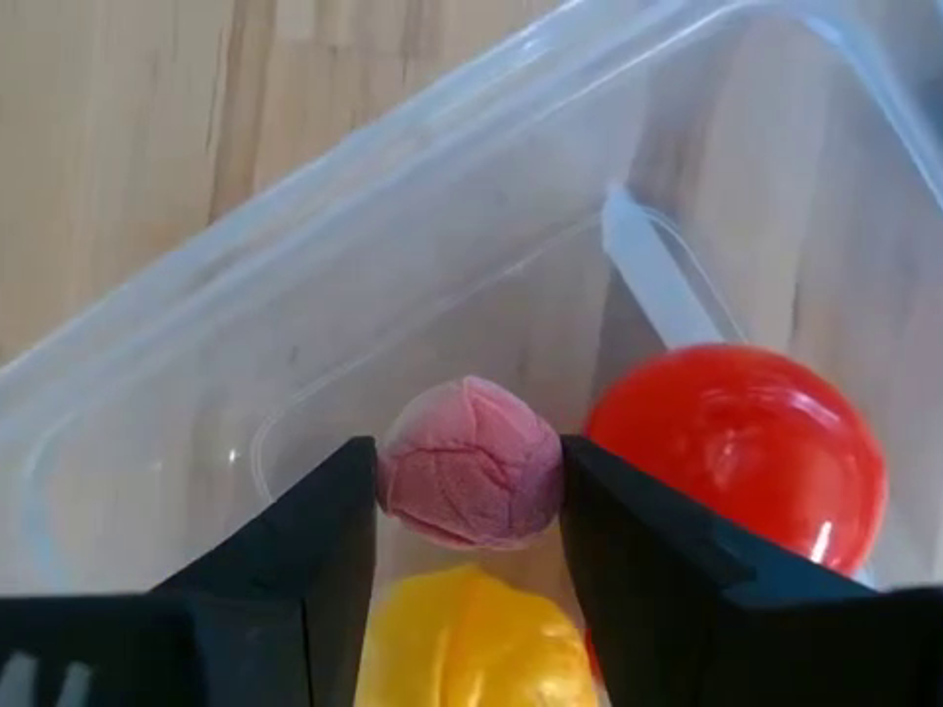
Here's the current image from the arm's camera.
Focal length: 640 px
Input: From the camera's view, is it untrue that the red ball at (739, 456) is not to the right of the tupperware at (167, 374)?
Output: yes
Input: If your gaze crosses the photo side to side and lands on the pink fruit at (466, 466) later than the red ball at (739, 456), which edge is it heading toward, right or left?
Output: left
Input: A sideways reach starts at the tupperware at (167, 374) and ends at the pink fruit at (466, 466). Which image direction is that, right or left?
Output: right
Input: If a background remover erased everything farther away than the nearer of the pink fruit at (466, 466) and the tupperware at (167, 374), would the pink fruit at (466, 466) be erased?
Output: no
